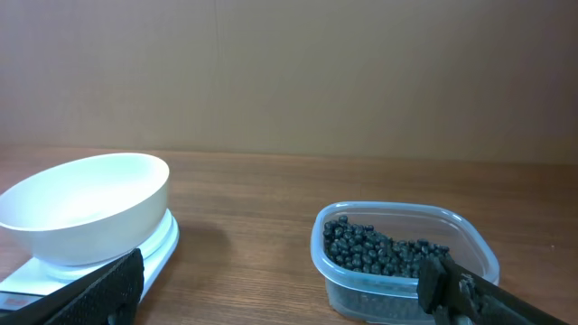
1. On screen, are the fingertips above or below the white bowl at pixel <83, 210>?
below
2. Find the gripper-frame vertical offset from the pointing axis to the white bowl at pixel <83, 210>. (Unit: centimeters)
14 down
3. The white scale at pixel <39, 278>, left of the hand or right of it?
left
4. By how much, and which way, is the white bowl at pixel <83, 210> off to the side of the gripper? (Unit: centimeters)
26 left
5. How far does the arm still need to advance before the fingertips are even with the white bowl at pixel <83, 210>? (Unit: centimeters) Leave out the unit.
24
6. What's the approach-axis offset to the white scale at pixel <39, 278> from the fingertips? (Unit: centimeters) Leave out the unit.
15
